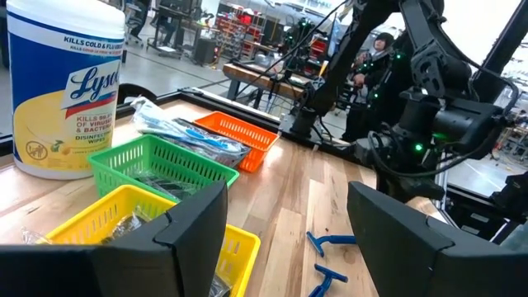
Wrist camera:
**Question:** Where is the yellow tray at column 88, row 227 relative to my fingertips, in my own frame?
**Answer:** 16.9 cm left; 8.9 cm down; 10.2 cm forward.

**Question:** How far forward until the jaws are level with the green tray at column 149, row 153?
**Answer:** Approximately 28.0 cm.

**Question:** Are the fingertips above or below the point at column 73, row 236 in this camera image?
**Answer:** Above.

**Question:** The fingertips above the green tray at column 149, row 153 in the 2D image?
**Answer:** No.

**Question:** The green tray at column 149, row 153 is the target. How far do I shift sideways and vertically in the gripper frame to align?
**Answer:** 18.7 cm left; 8.6 cm down.

